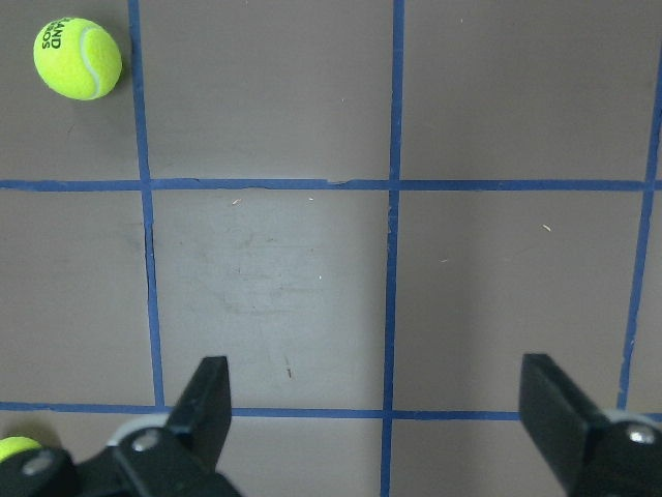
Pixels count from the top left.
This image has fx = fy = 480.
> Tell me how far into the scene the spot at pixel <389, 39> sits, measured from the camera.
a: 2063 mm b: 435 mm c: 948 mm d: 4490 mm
b: 435 mm
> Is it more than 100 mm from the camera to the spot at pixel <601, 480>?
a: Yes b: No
b: No
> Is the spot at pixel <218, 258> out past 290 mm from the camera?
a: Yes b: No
a: Yes
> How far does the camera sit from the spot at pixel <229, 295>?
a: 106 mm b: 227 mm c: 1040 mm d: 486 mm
d: 486 mm
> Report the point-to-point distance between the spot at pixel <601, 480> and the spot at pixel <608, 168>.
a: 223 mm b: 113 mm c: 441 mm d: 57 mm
c: 441 mm
